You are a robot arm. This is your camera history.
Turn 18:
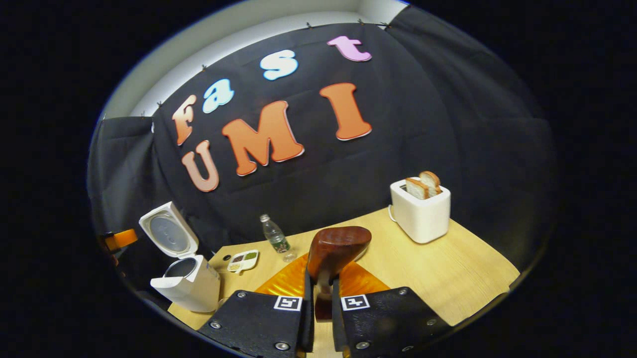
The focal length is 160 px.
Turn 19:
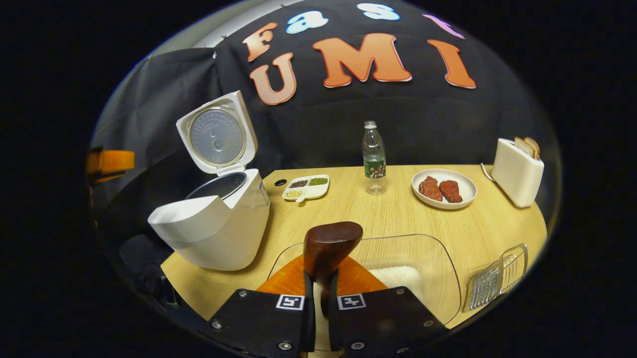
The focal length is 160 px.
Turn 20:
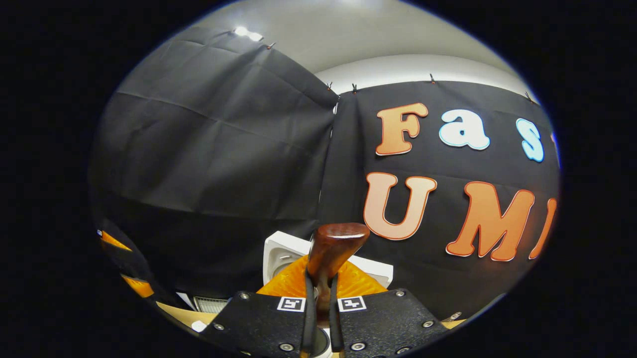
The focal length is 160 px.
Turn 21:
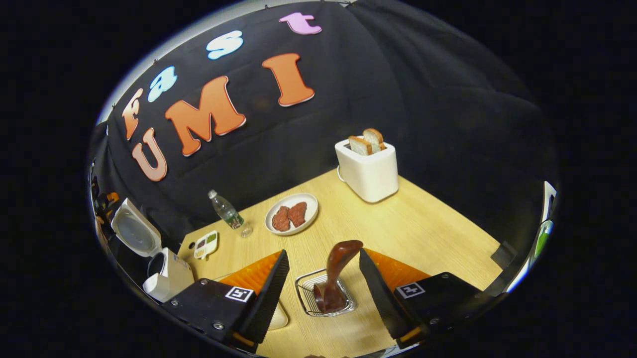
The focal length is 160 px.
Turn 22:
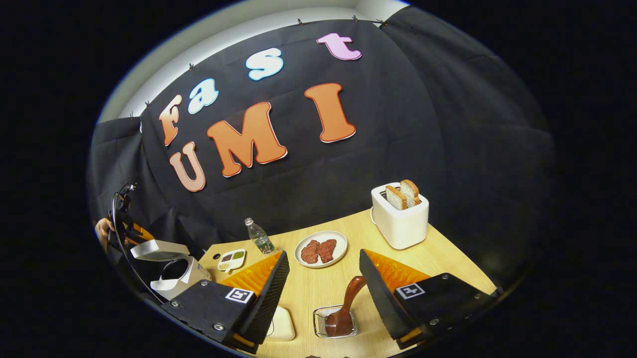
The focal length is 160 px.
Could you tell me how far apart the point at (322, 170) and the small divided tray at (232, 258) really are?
648 millimeters
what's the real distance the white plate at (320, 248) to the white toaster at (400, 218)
306 millimeters
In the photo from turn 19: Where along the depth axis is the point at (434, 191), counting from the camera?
362 millimeters
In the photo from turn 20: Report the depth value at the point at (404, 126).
616 millimeters
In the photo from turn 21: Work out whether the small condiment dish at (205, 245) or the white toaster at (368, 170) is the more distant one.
the small condiment dish
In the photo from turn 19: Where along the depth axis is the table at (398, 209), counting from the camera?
369 millimeters
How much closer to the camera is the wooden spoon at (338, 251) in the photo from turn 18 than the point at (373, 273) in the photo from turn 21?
25 millimeters
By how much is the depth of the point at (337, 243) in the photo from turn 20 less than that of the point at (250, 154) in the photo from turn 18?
624 millimeters
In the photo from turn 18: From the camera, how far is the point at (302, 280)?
90 millimeters
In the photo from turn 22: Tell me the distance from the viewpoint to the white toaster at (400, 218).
362 millimeters
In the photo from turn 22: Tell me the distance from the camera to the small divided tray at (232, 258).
594 millimeters
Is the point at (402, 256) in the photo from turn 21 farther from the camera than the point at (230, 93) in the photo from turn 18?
no
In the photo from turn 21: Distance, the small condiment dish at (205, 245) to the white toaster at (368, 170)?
731 millimeters
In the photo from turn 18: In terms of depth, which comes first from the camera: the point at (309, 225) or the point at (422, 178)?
the point at (422, 178)
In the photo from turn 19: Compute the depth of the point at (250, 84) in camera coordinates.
614 millimeters
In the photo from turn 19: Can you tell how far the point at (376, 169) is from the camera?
408 millimeters
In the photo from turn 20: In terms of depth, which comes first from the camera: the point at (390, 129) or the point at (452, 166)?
the point at (452, 166)
